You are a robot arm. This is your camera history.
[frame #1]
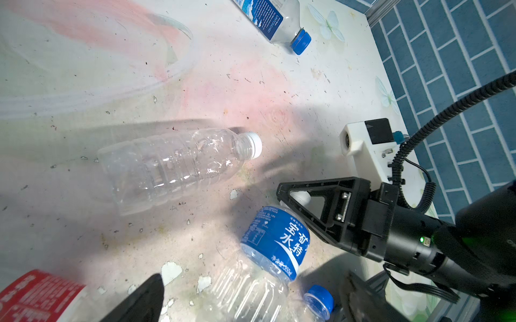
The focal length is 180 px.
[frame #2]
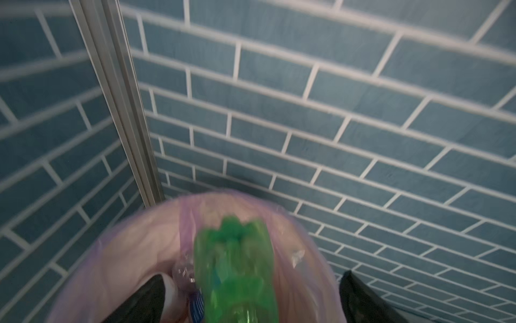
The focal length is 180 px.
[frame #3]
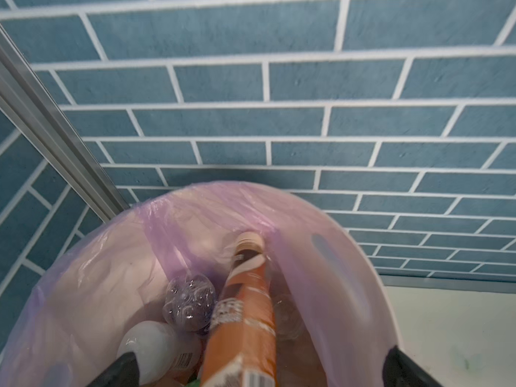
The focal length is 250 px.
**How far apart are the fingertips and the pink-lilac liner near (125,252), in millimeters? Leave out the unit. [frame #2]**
194

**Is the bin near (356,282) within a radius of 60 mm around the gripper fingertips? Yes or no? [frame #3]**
no

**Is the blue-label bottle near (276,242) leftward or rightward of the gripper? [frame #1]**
right

